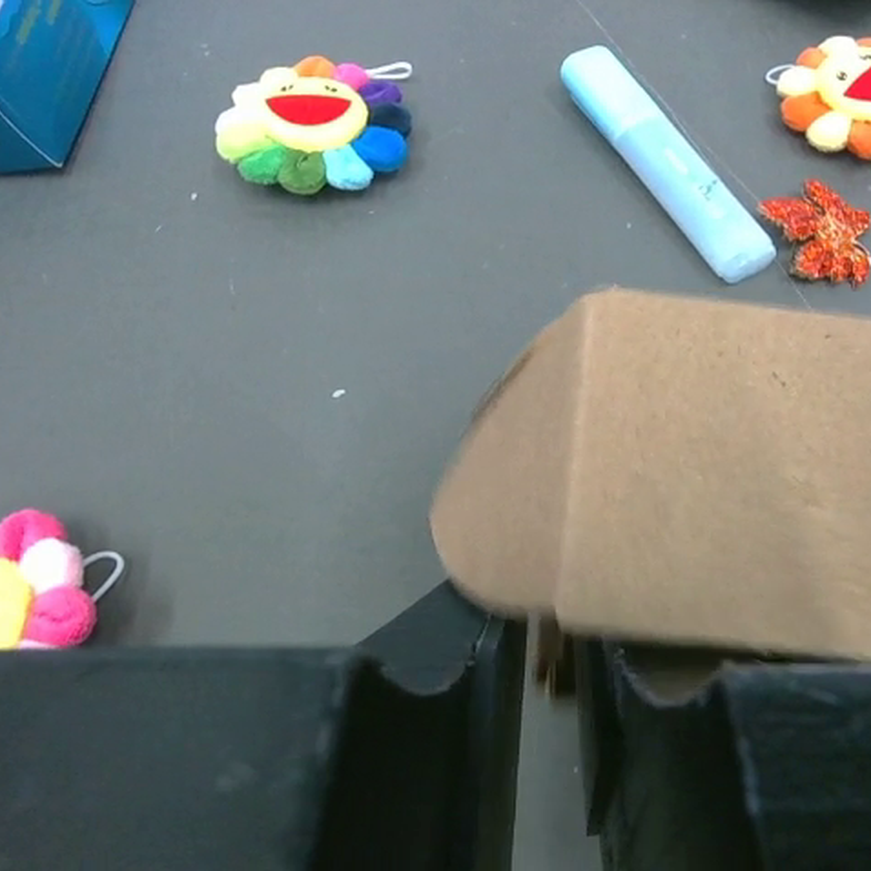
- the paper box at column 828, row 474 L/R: right
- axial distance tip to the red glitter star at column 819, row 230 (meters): 0.142
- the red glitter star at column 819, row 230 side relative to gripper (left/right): right
